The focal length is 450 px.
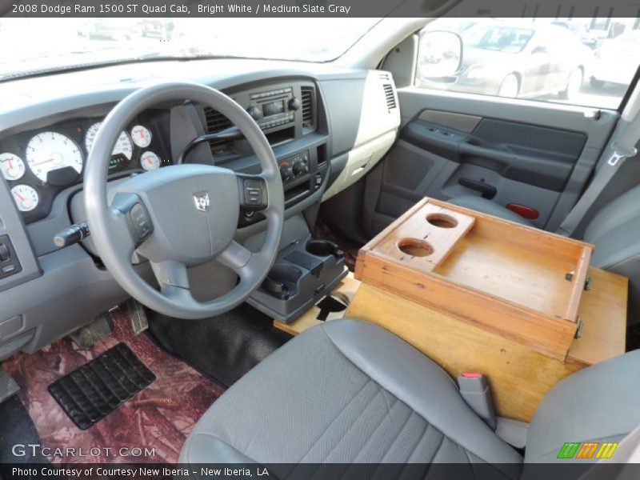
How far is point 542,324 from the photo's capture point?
1007 mm

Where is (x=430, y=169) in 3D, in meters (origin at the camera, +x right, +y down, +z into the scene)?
(0.56, -0.36, 2.29)

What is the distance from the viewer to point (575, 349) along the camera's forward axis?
1.03 meters

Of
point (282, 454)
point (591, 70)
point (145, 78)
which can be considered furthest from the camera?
point (591, 70)

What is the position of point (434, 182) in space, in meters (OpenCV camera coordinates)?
(0.58, -0.29, 2.29)

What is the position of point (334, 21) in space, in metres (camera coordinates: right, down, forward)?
(0.07, -1.00, 2.06)

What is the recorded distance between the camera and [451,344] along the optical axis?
1.18 metres

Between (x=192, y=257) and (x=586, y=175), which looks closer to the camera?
(x=192, y=257)

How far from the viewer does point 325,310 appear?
1.79 metres

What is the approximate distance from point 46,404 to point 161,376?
1.19ft

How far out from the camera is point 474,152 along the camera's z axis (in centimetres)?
216

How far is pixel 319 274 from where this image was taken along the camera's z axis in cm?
177

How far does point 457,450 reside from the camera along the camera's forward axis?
38.5 inches

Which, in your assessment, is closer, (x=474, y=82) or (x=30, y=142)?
(x=30, y=142)

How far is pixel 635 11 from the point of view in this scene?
1.80 meters

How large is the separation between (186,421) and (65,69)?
1221mm

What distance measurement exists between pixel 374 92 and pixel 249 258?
1.24 meters

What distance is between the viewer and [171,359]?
5.64ft

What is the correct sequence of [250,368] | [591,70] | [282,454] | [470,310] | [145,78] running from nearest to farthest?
[282,454]
[470,310]
[145,78]
[250,368]
[591,70]

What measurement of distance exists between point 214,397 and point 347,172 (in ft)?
3.65

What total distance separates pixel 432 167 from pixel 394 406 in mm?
1503

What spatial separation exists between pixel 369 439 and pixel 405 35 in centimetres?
184

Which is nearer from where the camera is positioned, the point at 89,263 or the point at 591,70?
the point at 89,263
